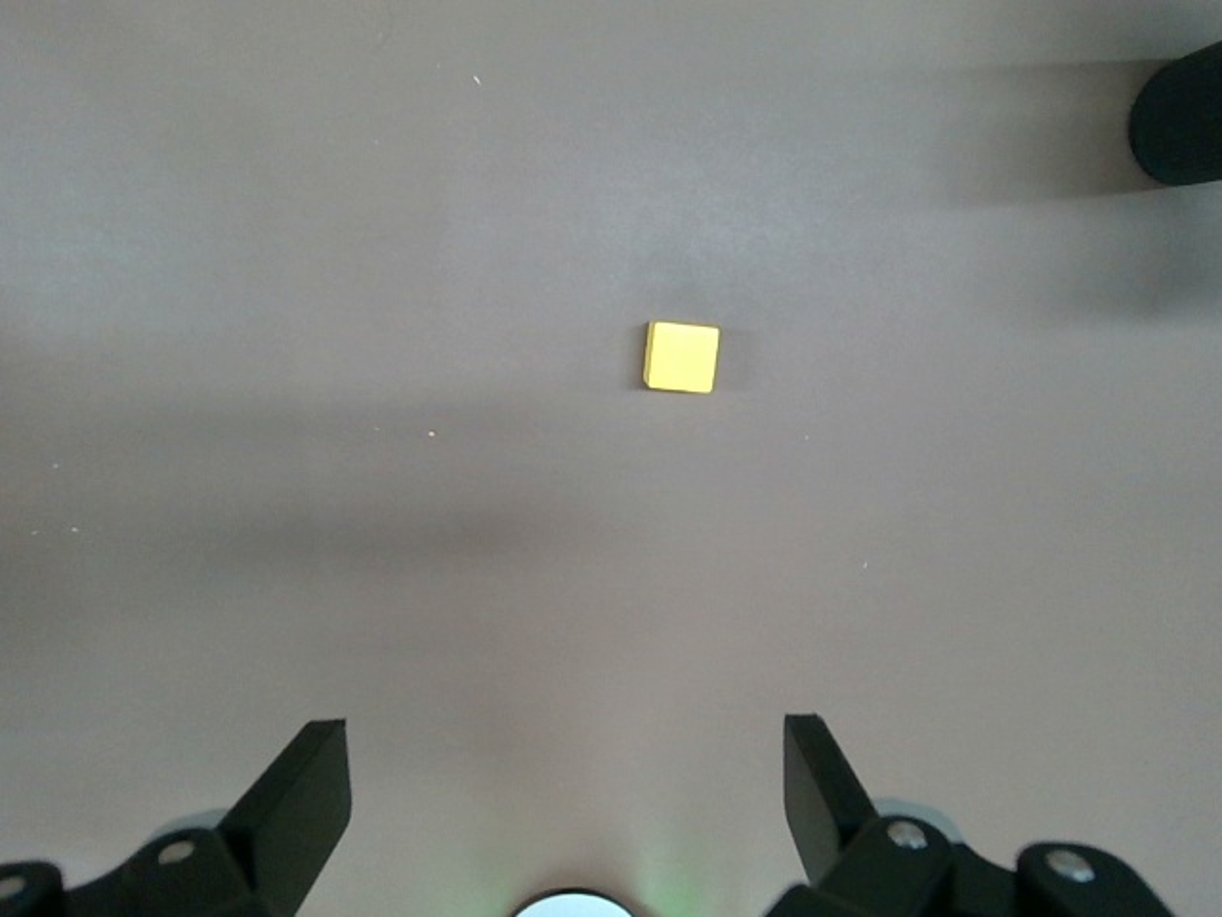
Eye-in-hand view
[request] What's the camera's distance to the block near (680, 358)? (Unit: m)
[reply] 0.564
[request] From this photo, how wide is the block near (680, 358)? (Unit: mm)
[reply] 55
